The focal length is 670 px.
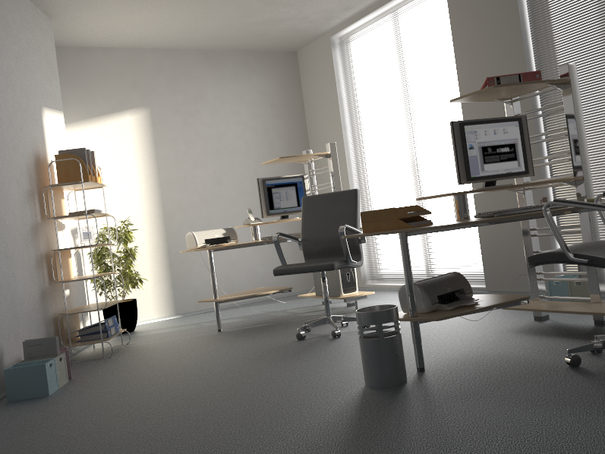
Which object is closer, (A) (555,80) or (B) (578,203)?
(B) (578,203)

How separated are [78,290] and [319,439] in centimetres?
407

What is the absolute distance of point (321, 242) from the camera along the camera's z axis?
5.21m

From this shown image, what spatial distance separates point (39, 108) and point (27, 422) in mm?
2990

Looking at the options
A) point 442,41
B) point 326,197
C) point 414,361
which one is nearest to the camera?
point 414,361

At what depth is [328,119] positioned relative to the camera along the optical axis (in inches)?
313

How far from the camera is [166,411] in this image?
3.36 m

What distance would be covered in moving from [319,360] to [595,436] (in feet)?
6.78

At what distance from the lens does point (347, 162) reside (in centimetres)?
771

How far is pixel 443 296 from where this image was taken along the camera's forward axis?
12.0ft

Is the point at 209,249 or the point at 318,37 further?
the point at 318,37

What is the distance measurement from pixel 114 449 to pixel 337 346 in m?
1.87

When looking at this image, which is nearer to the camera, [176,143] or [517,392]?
[517,392]

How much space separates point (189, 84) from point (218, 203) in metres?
1.40

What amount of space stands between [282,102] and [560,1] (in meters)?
3.96

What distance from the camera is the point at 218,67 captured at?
25.9 ft

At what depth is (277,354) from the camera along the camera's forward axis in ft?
14.7

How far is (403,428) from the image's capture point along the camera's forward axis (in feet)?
8.44

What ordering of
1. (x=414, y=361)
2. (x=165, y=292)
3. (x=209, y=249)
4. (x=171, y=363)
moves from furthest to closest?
(x=165, y=292) > (x=209, y=249) > (x=171, y=363) > (x=414, y=361)

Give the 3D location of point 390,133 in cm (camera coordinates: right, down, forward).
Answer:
(95, -100, 721)

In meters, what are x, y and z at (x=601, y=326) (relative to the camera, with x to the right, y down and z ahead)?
(1.75, 0.59, 3.89)

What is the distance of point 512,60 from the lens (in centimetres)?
536

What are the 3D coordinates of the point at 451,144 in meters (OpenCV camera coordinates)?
(1.39, -0.77, 6.21)
